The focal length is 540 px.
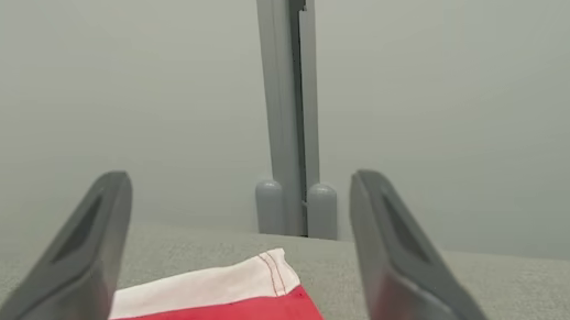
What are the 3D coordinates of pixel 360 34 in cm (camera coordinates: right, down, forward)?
(8.3, -14.0, 61.3)

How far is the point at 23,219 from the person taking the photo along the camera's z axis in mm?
455

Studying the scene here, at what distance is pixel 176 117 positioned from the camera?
71.2 centimetres

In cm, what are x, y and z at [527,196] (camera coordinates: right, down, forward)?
(27.9, 4.1, 65.8)

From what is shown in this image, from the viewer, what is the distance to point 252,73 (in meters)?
0.662

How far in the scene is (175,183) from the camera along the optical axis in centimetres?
76.3

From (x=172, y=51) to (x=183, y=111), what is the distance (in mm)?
83

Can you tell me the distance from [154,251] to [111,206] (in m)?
0.320

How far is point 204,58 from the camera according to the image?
0.665 m

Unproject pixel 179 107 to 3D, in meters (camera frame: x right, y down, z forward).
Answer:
(-0.139, -0.069, 0.704)

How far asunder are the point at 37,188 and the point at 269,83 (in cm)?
42.5

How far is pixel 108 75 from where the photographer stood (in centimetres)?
70.2

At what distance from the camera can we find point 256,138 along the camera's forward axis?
2.306ft

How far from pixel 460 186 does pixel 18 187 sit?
0.653 m

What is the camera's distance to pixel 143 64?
0.684 metres

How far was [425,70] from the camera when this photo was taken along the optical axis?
61.5 cm

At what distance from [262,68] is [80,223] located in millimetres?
581
